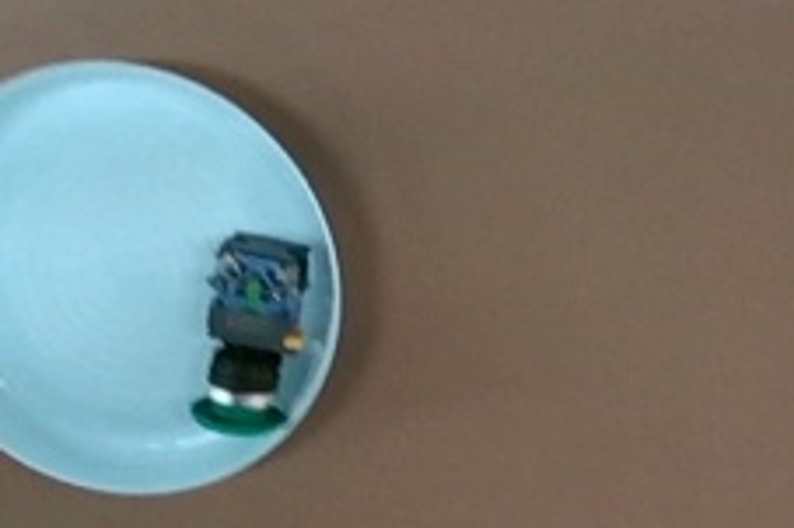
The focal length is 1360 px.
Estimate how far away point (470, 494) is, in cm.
59.3
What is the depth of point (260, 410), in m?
0.561
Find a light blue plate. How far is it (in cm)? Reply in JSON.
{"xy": [64, 218], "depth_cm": 56.9}
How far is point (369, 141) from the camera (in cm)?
55.9
